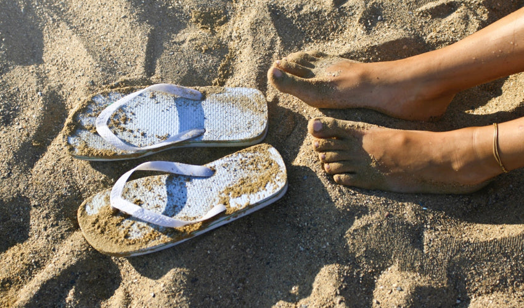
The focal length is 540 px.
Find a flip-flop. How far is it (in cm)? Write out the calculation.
Location: (181, 201)
Endpoints: (83, 232), (285, 169)
Size in pixels = sqrt((285 - 83)^2 + (232 - 169)^2) = 212 px
Real size: about 26.1 cm
Distance from the camera = focal length * real size / size in pixels = 540 * 26.1 / 212 = 66.5 cm
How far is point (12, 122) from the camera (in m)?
0.736
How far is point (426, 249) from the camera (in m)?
0.632
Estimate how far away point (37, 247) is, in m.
0.664
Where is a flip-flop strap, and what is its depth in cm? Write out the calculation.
Location: (151, 214)
Endpoints: (110, 198), (224, 206)
Size in pixels = sqrt((224 - 110)^2 + (206 - 198)^2) = 114 px
Real size: about 14.0 cm
Distance from the camera = focal length * real size / size in pixels = 540 * 14.0 / 114 = 66.3 cm
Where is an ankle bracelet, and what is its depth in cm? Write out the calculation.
Location: (497, 148)
Endpoints: (493, 123), (502, 171)
Size in pixels = sqrt((502 - 493)^2 + (171 - 123)^2) = 49 px
Real size: about 5.5 cm
Distance from the camera = focal length * real size / size in pixels = 540 * 5.5 / 49 = 60.6 cm
